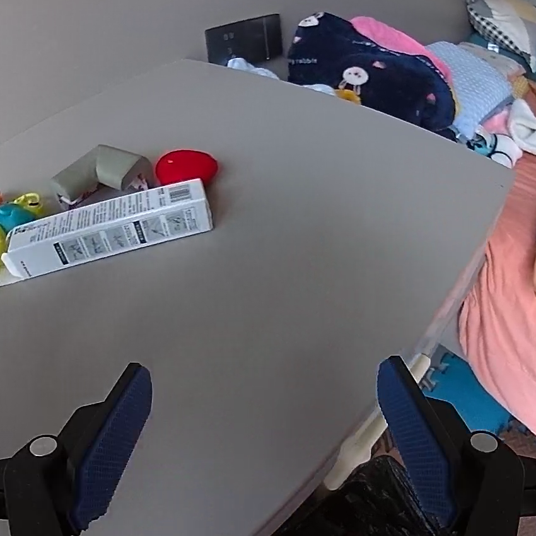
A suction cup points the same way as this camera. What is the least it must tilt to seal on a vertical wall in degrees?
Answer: 48
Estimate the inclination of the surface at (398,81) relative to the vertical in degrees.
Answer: 59
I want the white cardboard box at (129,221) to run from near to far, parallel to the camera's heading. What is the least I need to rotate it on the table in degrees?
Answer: 75
